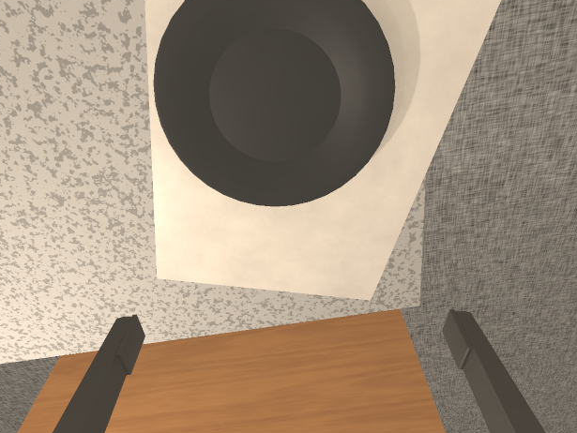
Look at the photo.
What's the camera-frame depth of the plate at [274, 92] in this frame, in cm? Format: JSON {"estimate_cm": 34.6}
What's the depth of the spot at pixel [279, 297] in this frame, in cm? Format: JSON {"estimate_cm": 51.2}
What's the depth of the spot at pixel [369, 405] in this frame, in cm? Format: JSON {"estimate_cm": 59.8}
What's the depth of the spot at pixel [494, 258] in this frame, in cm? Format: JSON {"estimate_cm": 158.7}
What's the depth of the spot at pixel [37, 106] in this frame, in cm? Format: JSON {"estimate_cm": 35.1}
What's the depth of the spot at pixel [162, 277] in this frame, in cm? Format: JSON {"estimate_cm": 48.3}
